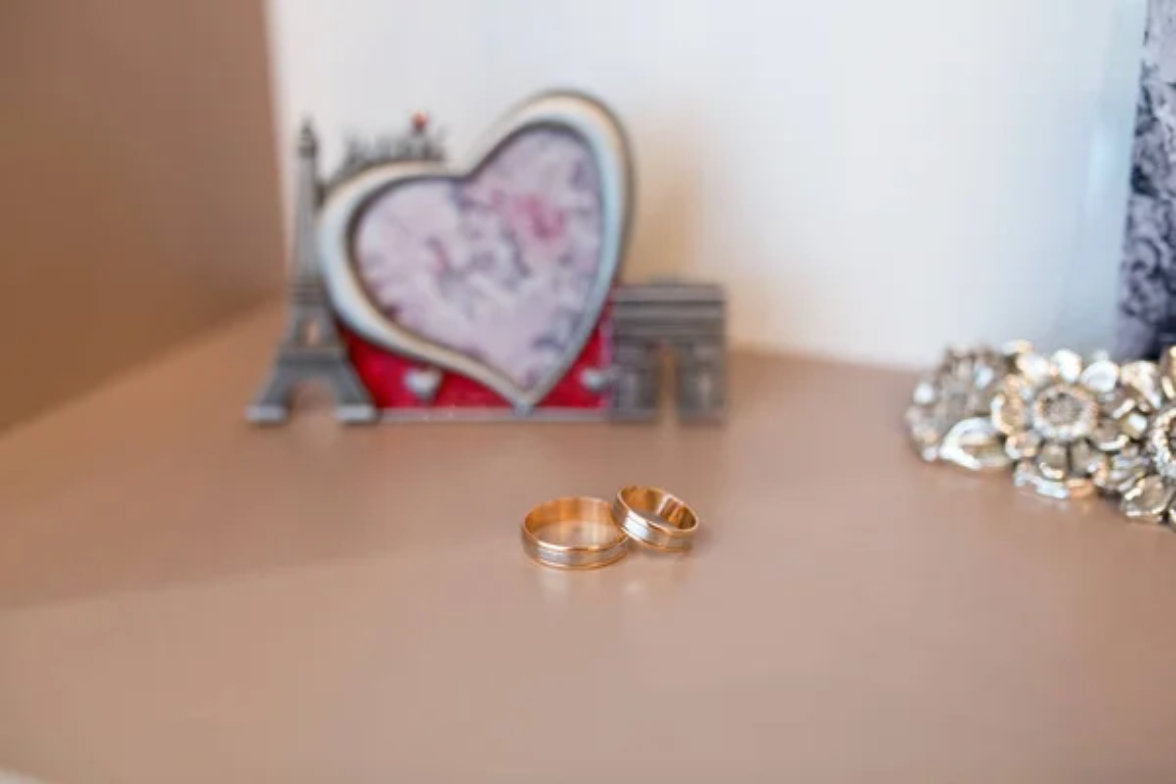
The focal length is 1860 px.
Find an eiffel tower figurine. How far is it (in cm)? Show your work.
Pixel: (308, 324)
Edge pixels: (308, 124), (343, 422)
Size in the image = sqrt((343 - 308)^2 + (422 - 124)^2) = 300 px
Real size: about 7.2 cm
Depth = focal length * real size / size in the image = 1860 * 7.2 / 300 = 44.6 cm
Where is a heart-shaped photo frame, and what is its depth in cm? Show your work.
Pixel: (487, 249)
Edge pixels: (345, 324), (628, 175)
Size in the image = sqrt((628 - 345)^2 + (324 - 175)^2) = 320 px
Real size: about 7.6 cm
Depth = focal length * real size / size in the image = 1860 * 7.6 / 320 = 44.2 cm
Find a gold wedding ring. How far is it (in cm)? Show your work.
Pixel: (573, 534)
Edge pixels: (524, 530), (628, 538)
Size in the image = sqrt((628 - 524)^2 + (538 - 530)^2) = 104 px
Real size: about 2.3 cm
Depth = focal length * real size / size in the image = 1860 * 2.3 / 104 = 41.1 cm
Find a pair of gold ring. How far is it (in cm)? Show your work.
Pixel: (606, 528)
Edge pixels: (524, 538), (696, 516)
Size in the image = sqrt((696 - 524)^2 + (538 - 516)^2) = 173 px
Real size: about 3.8 cm
Depth = focal length * real size / size in the image = 1860 * 3.8 / 173 = 40.9 cm
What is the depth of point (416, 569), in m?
0.38
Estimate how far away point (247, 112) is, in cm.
51.4
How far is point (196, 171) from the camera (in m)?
0.50
